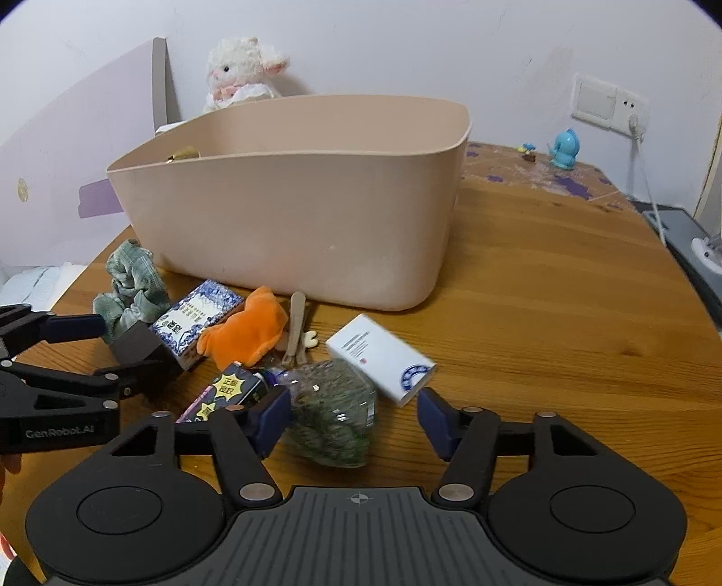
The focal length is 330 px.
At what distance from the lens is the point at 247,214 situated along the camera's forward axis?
0.632ft

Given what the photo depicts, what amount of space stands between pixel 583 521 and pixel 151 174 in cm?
27.0

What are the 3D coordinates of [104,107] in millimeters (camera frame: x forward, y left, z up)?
(496, 583, 486)

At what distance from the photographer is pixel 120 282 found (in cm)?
23.4

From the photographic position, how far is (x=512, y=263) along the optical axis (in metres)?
0.275

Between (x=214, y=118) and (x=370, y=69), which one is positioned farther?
(x=370, y=69)

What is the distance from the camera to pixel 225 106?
0.436 metres

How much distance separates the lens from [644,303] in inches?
9.15

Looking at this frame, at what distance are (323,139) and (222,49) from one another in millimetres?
312

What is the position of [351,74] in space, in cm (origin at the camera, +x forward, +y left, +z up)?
(48.8, 1.0, 43.5)

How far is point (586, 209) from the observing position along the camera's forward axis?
355 millimetres

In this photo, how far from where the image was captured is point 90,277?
1.028 feet

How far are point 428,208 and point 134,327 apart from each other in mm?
210

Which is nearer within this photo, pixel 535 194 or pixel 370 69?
pixel 535 194

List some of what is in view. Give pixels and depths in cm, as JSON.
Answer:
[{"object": "table", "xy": [564, 289], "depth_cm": 24.9}]

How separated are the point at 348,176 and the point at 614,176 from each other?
0.655 metres

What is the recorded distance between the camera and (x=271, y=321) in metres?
0.206

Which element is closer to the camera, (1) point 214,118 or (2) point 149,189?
(2) point 149,189
